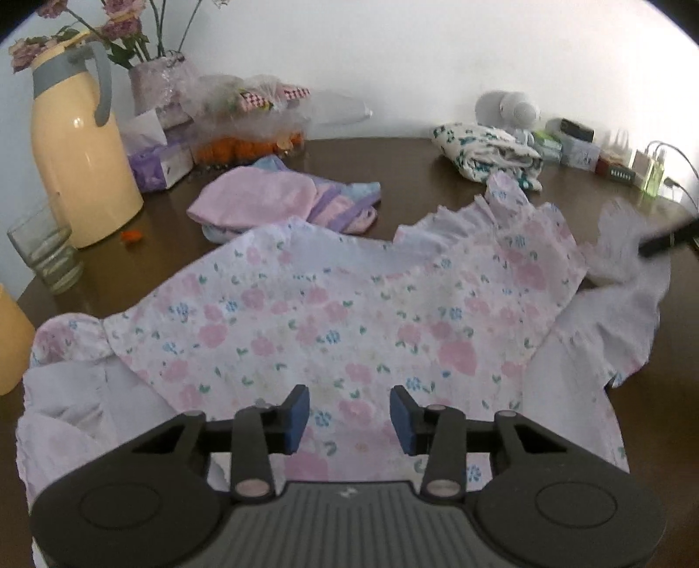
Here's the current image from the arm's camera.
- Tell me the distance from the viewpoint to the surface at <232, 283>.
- 9.7 in.
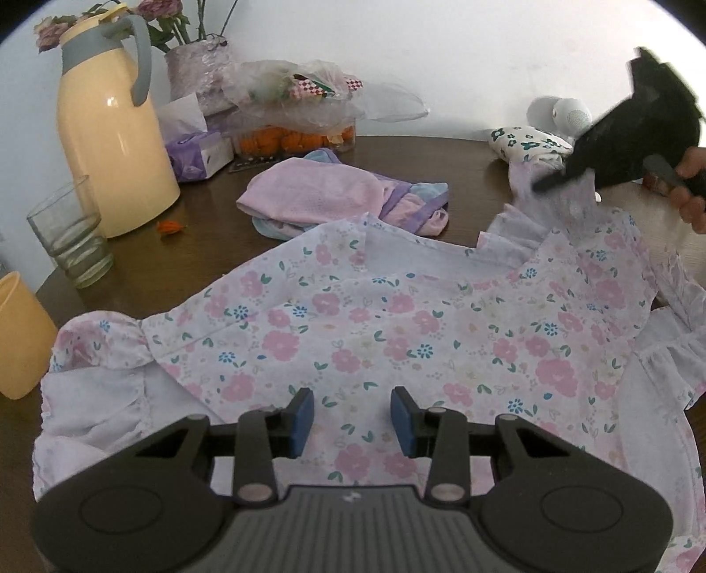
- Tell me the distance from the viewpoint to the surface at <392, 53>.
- 17.5 in.
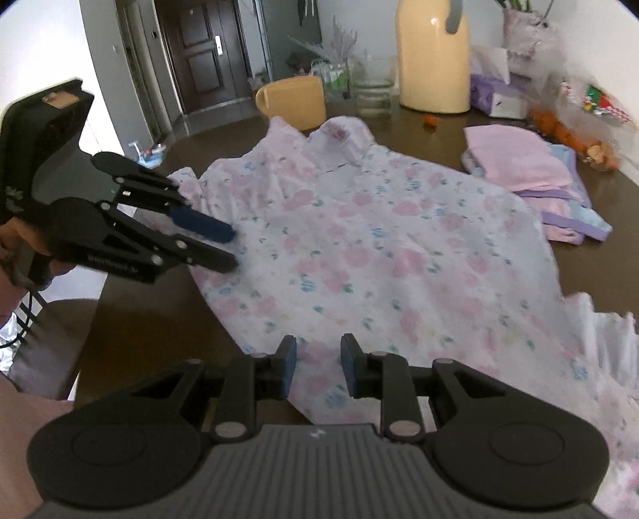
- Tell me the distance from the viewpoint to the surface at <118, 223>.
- 6.6 in.
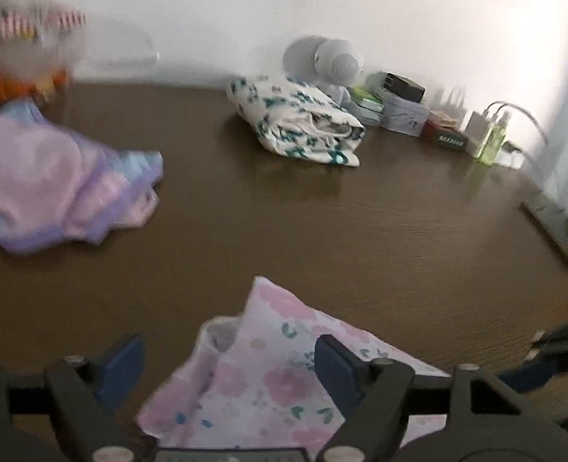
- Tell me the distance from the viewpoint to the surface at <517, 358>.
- 11.5 in.
